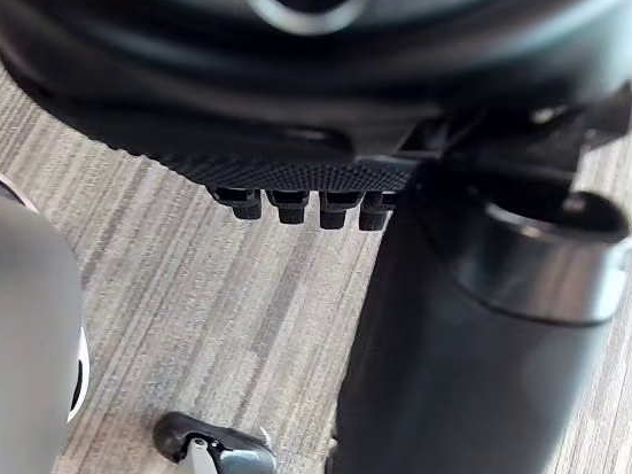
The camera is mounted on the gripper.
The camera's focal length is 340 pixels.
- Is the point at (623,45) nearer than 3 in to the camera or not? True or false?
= true
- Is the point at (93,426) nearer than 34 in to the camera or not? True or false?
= true
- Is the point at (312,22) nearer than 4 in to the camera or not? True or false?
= true
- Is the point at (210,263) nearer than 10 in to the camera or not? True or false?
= false
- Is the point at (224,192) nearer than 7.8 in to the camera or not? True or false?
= true
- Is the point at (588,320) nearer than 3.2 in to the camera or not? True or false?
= true
